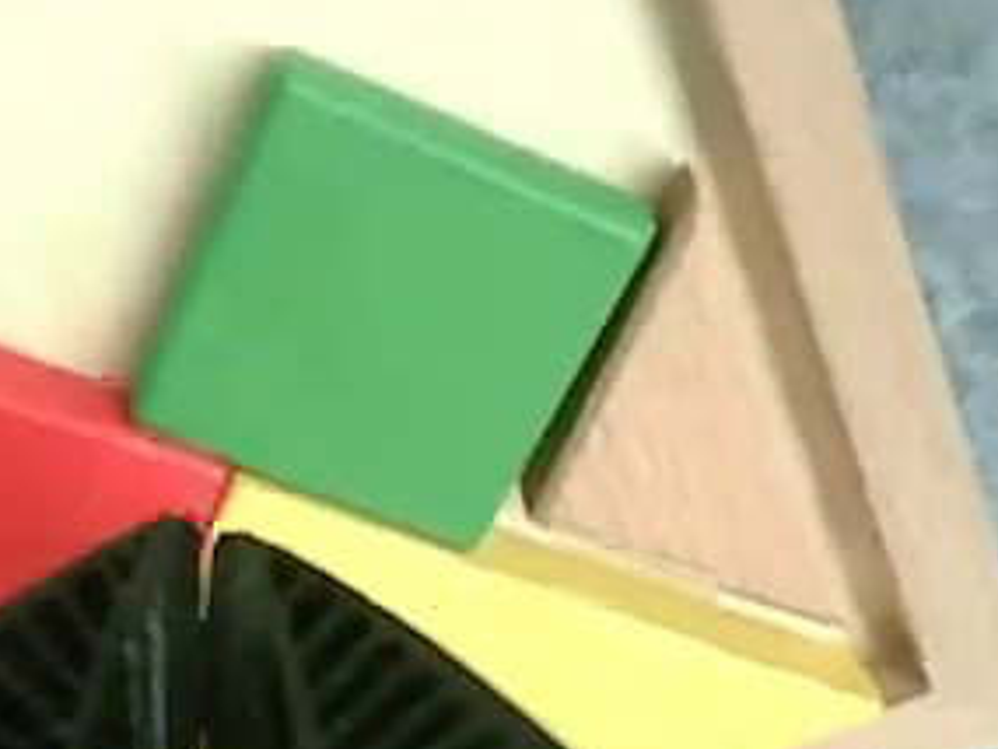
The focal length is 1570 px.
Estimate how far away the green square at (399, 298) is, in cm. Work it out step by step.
Physical size: about 3.7 cm
Edges: (315, 498), (472, 127)
Size in pixels = sqrt((472 - 315)^2 + (498 - 127)^2) = 403 px
Distance from the camera = focal length * physical size / size in pixels = 1570 * 3.7 / 403 = 14.4 cm
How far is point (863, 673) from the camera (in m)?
0.155
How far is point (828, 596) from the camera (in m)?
0.156
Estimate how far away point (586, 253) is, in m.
0.135
